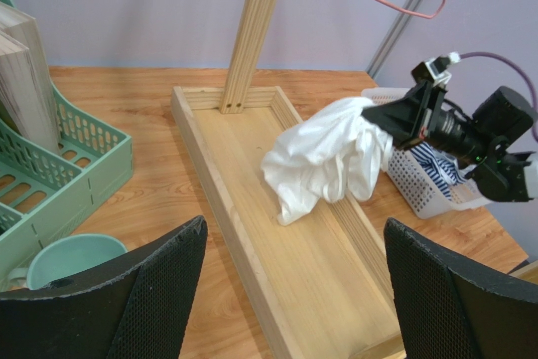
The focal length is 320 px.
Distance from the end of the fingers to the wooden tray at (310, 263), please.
I estimate 39.7 centimeters.

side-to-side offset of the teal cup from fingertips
It's 25.6 centimeters left.

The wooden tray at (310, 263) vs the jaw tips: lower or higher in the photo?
In the photo, the wooden tray at (310, 263) appears lower than the jaw tips.

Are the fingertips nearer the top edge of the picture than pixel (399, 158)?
No.

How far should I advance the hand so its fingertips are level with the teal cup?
That'd be 10.0 centimeters.

